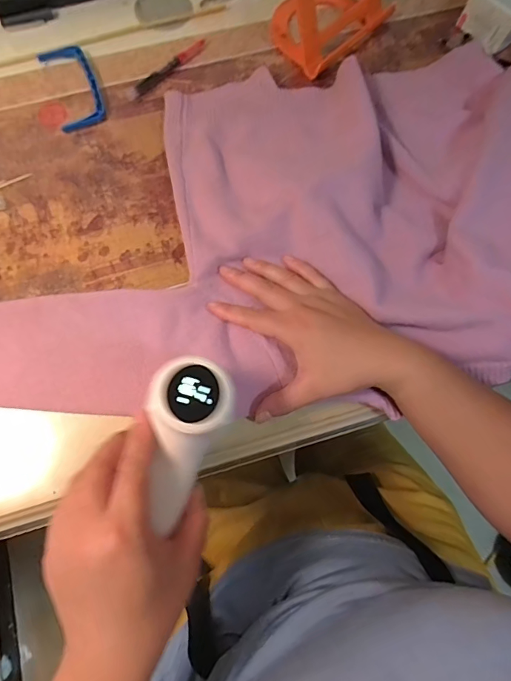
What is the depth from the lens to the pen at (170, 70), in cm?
45.9
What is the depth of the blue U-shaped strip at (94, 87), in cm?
45.5
